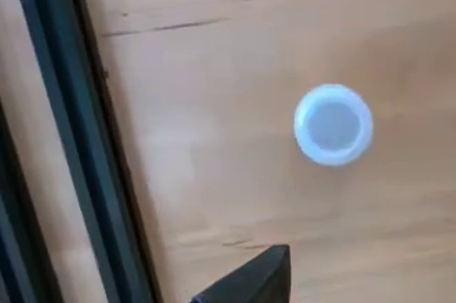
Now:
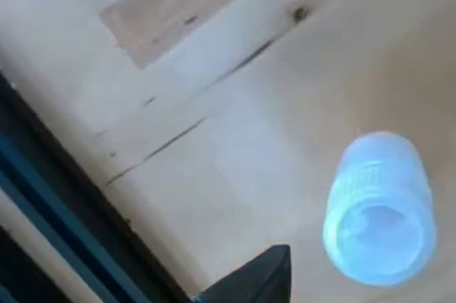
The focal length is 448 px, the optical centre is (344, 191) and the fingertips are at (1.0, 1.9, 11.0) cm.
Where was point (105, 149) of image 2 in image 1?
[119, 7]
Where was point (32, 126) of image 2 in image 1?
out of view
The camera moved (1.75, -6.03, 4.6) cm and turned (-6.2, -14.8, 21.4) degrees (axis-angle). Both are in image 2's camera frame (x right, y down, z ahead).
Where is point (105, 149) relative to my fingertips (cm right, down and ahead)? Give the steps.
Match in image 1: (119, 7)
Lens distortion: small
Corrected for the turn = (119, 7) rotated by (6.2, 14.8, -21.4) degrees = (187, 42)
Shift in y = 42 − 149 = -107 px
Pixels from centre = 42 − 191 = -149 px
Depth = (focal length × move down − pixels from centre × move ahead) ÷ shift = (448 × (-6.03) − (-149) × 4.6) ÷ (-107) = (-2701.44 − (-685.4)) ÷ (-107) = -2016.04 ÷ (-107) = 18.8 cm
Right of the camera = (x − centre x) × depth ÷ focal length = (105 − 344) × 18.8 ÷ 448 = -10.0 cm
Down from the camera = (y − centre y) × depth ÷ focal length = (149 − 191) × 18.8 ÷ 448 = -1.8 cm
Offset = (right, down, depth) − fingertips = (-10.0, -1.8, 18.8) − (1.0, 1.9, 11.0) = (-11.0, -3.7, 7.8) cm
If I closed now, would that point be between the fingertips? no
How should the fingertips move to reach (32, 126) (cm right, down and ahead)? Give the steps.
Match in image 1: out of view, so can't triangulate
Estimated depth ≈ 18.0 cm
Right of the camera ≈ -12.7 cm
Down from the camera ≈ -2.7 cm
Offset = (right, down, depth) − fingertips = (-12.7, -2.7, 18.0) − (1.0, 1.9, 11.0) = (-13.7, -4.6, 7.0) cm
If I closed now, would that point be between the fingertips? no
